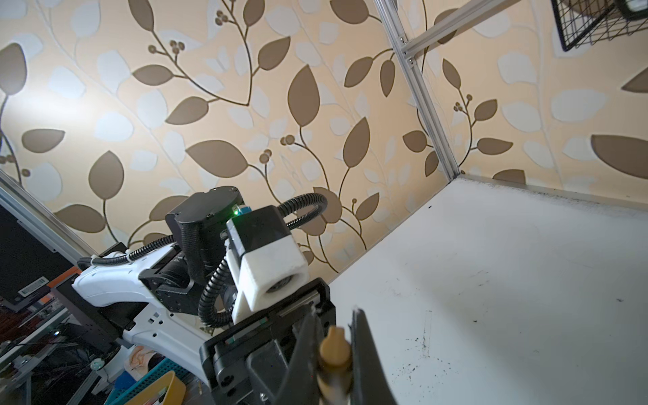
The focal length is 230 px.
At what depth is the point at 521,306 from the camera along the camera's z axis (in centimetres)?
38.5

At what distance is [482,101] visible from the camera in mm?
584

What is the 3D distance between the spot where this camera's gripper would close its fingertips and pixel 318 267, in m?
0.71

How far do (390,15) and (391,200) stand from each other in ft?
1.73

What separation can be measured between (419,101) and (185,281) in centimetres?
77.0

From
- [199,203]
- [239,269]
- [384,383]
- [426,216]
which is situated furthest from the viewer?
[426,216]

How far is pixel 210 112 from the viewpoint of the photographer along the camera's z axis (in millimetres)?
604

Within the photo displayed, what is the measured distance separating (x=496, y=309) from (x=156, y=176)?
0.82 m

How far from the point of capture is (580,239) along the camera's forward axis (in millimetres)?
415

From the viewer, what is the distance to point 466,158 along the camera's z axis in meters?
0.75

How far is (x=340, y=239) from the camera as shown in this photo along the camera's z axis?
0.79 metres

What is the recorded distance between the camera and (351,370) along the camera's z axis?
6.9 centimetres

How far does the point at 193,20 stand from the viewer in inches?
21.87

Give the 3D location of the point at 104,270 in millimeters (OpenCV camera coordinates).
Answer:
(-328, 99, 326)

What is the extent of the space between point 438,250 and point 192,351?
55.9 centimetres

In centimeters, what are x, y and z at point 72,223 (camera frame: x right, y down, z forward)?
(-65.8, 6.2, 57.4)

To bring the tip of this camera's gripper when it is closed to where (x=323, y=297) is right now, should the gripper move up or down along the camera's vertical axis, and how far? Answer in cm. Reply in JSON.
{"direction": "down", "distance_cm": 3.3}

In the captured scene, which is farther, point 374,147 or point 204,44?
point 374,147

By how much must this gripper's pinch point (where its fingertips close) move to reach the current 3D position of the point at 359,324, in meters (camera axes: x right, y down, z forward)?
(0.011, -0.006, -0.011)

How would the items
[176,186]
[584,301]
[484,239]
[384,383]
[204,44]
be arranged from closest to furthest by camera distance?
[384,383]
[584,301]
[484,239]
[204,44]
[176,186]

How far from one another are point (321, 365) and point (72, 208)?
0.82 metres

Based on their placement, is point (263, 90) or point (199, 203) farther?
point (263, 90)

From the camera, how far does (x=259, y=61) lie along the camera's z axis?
612 millimetres

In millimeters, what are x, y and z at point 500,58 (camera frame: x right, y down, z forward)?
(360, -278, 486)

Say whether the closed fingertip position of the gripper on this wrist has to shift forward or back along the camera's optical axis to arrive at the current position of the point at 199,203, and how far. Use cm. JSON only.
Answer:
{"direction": "forward", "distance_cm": 11.7}

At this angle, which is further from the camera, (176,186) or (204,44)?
(176,186)

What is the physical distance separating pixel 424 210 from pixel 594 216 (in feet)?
1.21
